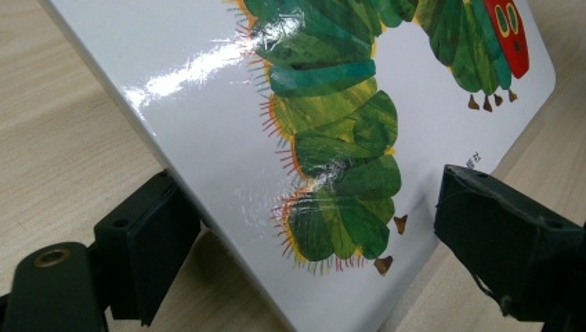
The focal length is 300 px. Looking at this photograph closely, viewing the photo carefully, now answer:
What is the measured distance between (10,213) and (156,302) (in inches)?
2.87

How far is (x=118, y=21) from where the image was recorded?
0.063 metres

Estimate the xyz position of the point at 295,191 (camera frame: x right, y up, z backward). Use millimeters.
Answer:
(0, -6, -75)

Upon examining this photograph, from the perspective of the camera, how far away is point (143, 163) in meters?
0.116

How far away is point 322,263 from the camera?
76 millimetres

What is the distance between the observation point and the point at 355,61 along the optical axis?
0.089 m

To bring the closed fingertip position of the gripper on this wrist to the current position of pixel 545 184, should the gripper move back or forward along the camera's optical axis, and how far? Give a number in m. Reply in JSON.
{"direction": "forward", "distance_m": 0.032}

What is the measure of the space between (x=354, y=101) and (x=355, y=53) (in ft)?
0.050

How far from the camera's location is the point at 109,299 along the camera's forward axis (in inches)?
2.35

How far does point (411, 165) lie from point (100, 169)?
0.111 metres

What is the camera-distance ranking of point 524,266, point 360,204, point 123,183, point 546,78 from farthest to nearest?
1. point 546,78
2. point 123,183
3. point 360,204
4. point 524,266

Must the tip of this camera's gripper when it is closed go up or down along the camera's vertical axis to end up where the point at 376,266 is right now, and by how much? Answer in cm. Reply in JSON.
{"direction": "down", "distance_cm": 2.0}

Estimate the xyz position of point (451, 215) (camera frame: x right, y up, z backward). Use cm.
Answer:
(4.5, -1.4, -8.5)

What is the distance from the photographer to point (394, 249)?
3.43 inches

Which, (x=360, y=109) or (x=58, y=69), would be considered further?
(x=58, y=69)

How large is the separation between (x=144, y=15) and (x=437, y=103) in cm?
9.2

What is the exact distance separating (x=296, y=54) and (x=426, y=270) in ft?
0.298

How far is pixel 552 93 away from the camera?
0.186 m

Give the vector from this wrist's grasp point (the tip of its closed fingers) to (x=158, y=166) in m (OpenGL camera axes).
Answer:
(-0.062, 0.007, -0.003)

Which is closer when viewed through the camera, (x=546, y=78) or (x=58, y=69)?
(x=58, y=69)

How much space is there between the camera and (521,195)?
70mm

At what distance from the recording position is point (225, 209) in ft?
0.223

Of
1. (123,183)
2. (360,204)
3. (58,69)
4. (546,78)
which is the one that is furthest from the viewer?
(546,78)

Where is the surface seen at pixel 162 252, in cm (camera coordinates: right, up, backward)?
(-3.0, -2.0, -6.8)

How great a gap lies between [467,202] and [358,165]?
1.17 inches

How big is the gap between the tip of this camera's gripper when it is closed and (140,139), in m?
0.075

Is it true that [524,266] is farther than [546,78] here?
No
